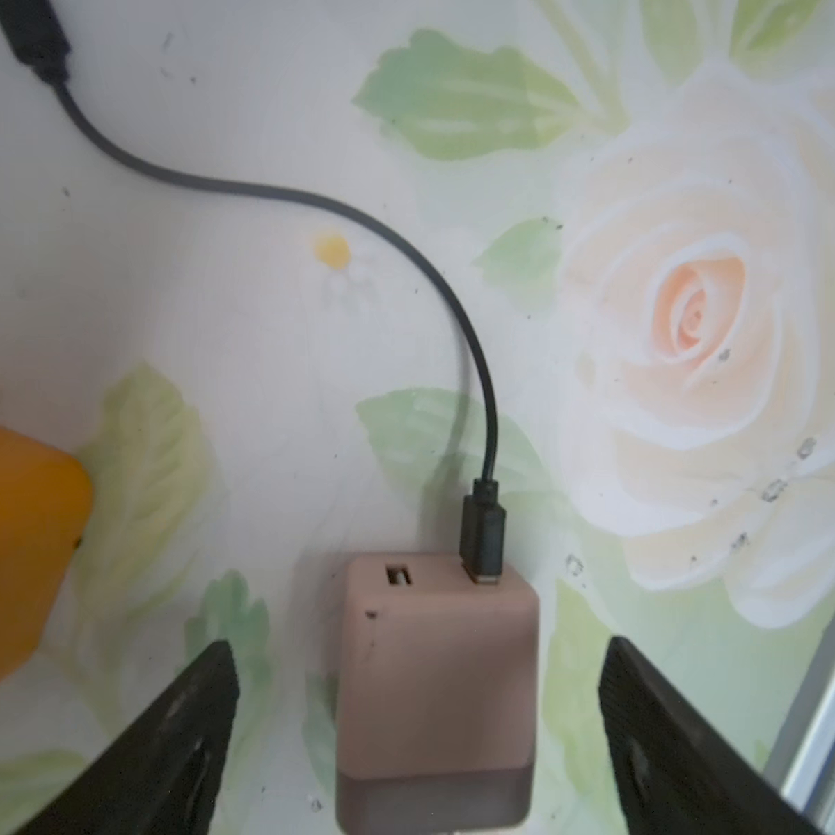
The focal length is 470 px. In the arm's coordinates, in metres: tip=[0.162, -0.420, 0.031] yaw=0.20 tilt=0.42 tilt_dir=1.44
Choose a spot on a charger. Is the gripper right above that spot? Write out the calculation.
Charger: at (437, 722)
Spot straight below the gripper: (424, 669)
Gap right in the image ≈ 0.002 m
Gap up in the image ≈ -0.005 m
Image right, in the arm's axes = (cos(yaw), sin(yaw)) = (cos(0.20), sin(0.20)) = (0.980, 0.199)
Image up, in the arm's axes = (-sin(yaw), cos(yaw)) = (-0.199, 0.980)
Move = gap right * image right + gap up * image up = 0.002 * (0.980, 0.199) + (-0.005) * (-0.199, 0.980) = (0.003, -0.005) m
Goal = tip + move = (0.162, -0.420) + (0.003, -0.005) = (0.165, -0.425) m
Length of the move = sqrt(0.003^2 + (-0.005)^2) = 0.006 m
Lined up (within 0.02 m)? 0.006 < 0.02, so yes
